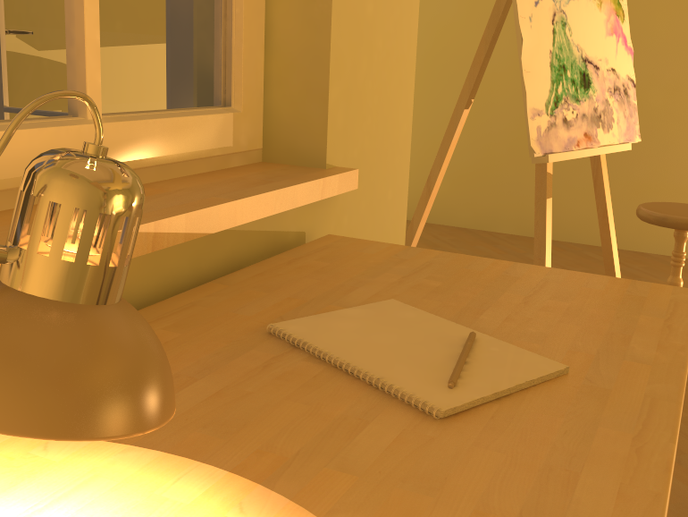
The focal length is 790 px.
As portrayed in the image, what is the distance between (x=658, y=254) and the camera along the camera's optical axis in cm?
461

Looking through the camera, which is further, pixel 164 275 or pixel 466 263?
pixel 466 263

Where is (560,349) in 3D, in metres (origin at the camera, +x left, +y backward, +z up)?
(-0.27, -0.98, -0.11)

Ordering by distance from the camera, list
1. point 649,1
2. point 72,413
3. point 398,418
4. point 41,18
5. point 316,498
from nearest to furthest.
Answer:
point 72,413 < point 316,498 < point 398,418 < point 41,18 < point 649,1

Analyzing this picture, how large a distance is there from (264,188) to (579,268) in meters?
3.22

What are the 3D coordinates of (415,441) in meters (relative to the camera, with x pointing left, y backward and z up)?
(-0.07, -0.73, -0.17)

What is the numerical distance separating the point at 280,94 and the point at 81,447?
1.00m

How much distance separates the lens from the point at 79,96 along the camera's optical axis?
386mm

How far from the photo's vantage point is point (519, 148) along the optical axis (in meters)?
4.84

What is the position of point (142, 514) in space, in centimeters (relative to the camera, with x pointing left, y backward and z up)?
(15, -61, -19)

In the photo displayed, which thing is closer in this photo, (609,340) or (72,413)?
(72,413)

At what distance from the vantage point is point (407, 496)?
0.64 m

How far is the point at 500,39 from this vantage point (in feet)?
15.6

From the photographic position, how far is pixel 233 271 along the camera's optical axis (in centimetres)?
131

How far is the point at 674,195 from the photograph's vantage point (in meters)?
4.50

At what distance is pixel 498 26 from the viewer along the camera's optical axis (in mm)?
3320

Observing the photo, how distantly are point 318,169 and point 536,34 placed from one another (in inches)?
64.0

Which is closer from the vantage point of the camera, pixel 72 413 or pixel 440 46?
pixel 72 413

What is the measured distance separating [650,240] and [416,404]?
13.8ft

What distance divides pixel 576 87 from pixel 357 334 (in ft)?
7.94

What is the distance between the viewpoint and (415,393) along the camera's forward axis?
0.81 m

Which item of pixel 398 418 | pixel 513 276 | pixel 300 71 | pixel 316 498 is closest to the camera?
pixel 316 498

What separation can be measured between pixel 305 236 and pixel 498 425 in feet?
2.67
